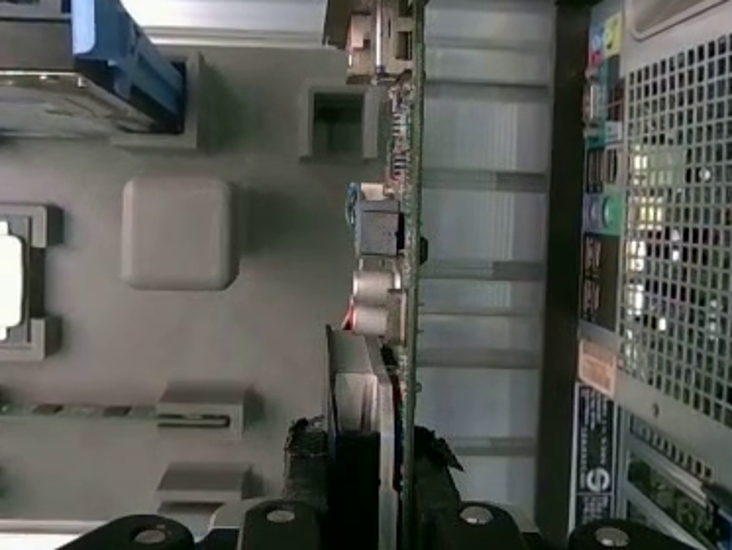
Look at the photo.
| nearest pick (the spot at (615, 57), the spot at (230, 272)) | the spot at (230, 272) |
